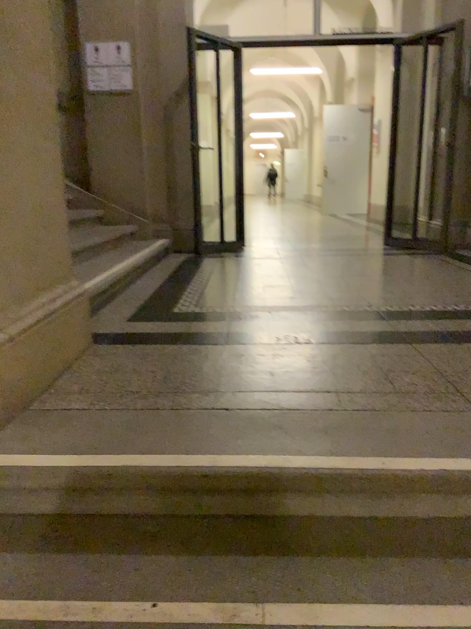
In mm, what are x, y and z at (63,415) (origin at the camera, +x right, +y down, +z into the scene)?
(-523, 329, 1596)

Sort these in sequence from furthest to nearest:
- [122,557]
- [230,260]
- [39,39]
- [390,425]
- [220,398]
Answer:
1. [230,260]
2. [39,39]
3. [220,398]
4. [390,425]
5. [122,557]

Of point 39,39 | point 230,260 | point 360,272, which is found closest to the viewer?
point 39,39

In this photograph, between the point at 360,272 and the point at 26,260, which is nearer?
the point at 26,260

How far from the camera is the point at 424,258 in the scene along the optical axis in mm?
4375

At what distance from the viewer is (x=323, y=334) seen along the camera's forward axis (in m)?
2.41

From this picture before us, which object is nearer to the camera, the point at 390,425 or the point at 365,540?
the point at 365,540

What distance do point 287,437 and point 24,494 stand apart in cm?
70

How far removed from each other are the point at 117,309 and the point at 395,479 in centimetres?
206

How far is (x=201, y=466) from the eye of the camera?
129 cm

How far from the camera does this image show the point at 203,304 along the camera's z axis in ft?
10.0

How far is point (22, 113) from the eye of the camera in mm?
1716

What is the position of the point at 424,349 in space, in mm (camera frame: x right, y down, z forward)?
(786, 171, 2154)

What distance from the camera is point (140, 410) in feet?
5.30

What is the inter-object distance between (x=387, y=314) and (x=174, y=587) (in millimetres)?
1951

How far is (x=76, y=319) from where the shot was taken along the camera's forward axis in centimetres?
213

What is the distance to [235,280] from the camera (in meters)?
3.77

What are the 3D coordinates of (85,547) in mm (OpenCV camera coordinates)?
(-352, 569, 1235)

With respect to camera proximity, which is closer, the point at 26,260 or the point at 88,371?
the point at 26,260

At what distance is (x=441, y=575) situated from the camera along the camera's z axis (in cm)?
113

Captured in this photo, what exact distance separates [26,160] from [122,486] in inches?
44.1

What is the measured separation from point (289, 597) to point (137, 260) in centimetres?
322

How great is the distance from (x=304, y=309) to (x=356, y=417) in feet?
4.53
